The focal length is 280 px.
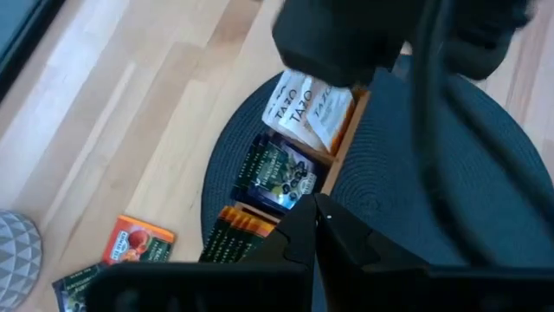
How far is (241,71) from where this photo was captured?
0.369 m

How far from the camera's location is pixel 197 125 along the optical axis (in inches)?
14.00

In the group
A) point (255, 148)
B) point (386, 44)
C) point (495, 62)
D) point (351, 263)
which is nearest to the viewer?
point (351, 263)

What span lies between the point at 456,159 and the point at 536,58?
0.169 metres

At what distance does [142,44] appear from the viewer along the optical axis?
15.38 inches

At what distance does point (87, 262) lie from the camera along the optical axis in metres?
0.325

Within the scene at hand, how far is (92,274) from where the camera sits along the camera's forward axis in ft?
1.041

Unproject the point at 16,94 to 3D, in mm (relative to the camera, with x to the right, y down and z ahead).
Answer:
(-366, -89, 387)

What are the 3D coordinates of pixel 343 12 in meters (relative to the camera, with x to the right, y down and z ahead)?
(0.030, -0.068, 0.130)

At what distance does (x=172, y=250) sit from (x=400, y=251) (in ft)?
1.013

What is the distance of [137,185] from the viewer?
34.3cm

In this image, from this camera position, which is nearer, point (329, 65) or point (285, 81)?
point (329, 65)

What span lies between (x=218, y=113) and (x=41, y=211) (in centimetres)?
25.0

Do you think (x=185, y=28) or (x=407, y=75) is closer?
(x=407, y=75)

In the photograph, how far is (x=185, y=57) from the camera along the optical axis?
38.0 cm

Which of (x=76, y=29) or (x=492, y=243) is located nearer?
(x=492, y=243)

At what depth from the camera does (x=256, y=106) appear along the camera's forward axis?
353 millimetres

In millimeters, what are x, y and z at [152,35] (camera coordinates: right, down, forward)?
(-179, -175, 393)

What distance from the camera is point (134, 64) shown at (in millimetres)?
384

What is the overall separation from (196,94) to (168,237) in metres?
0.181

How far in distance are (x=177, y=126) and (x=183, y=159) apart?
0.145 feet

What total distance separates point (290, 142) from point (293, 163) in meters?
0.021

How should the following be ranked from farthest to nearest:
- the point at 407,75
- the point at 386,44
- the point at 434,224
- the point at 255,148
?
the point at 407,75
the point at 434,224
the point at 255,148
the point at 386,44
